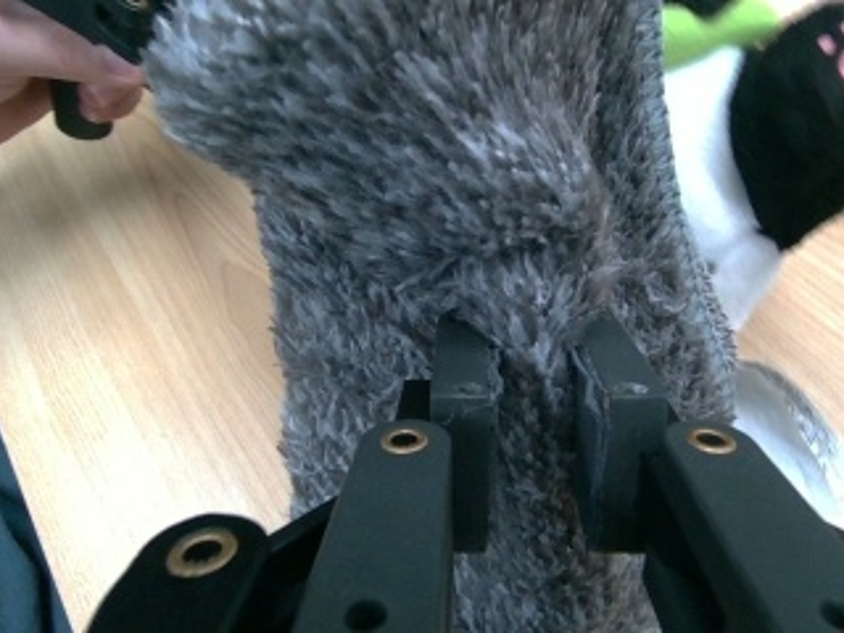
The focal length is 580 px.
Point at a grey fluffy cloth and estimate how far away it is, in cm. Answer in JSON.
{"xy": [436, 130], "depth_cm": 8.3}
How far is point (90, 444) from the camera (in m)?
0.254
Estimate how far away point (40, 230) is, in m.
0.311
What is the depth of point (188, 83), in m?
0.079
